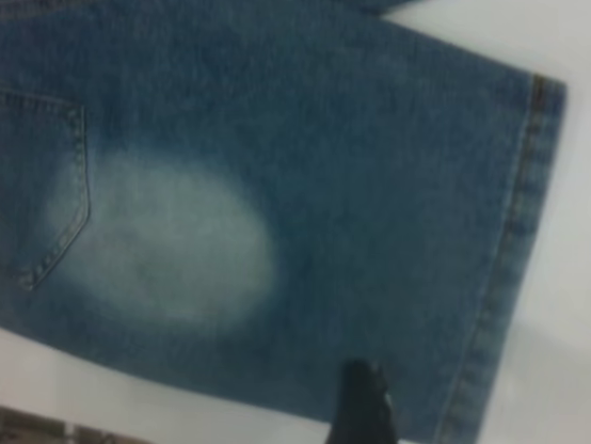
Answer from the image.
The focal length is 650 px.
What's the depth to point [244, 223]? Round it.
14 in

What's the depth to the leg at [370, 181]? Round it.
14 in

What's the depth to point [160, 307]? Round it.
15 in

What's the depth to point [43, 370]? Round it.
16 in

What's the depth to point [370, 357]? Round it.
13 in

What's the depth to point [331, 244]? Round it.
14 in

